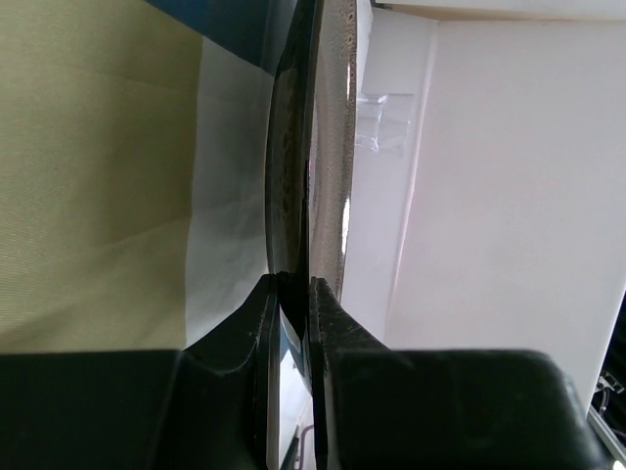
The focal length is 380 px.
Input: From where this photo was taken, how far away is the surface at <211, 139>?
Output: ~16.8 cm
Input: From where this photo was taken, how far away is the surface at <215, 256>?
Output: ~19.6 cm
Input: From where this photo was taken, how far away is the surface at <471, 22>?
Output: ~67.9 cm
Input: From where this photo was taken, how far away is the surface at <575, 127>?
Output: ~66.3 cm
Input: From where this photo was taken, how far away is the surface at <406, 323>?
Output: ~81.9 cm
